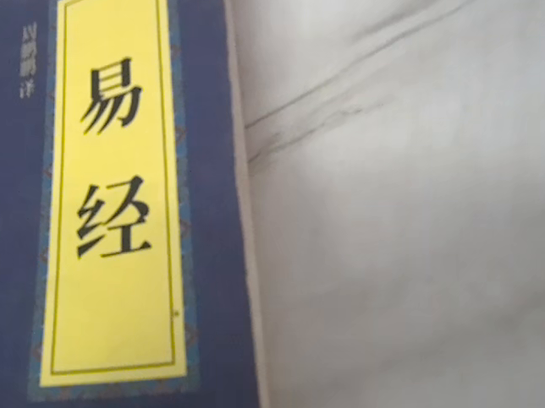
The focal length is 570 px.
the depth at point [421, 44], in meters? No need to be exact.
0.13

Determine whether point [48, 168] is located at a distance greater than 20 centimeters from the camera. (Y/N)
N

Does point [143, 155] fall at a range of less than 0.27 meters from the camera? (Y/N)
Y

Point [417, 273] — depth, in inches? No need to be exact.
4

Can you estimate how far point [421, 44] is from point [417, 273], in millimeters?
44

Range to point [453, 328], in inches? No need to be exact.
4

